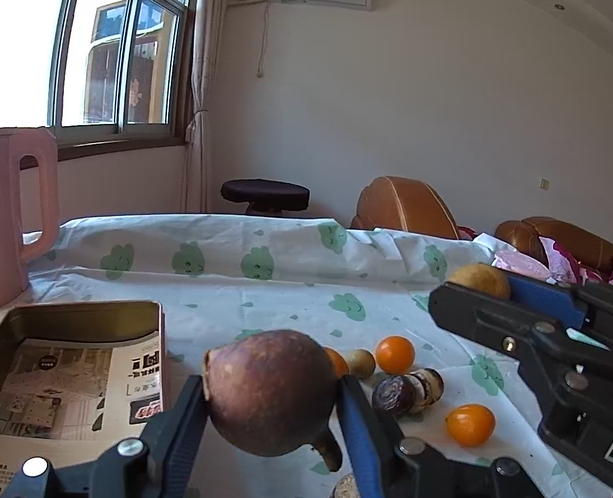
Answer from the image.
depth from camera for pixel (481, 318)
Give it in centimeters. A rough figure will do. Approximately 10 cm.
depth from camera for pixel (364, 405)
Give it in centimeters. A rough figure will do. Approximately 9 cm.
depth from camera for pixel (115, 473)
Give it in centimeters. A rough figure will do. Approximately 5 cm.
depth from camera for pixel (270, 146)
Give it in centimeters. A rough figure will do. Approximately 254 cm.
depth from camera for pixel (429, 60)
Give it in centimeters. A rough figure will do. Approximately 225 cm.
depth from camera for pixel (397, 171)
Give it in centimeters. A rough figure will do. Approximately 255 cm.
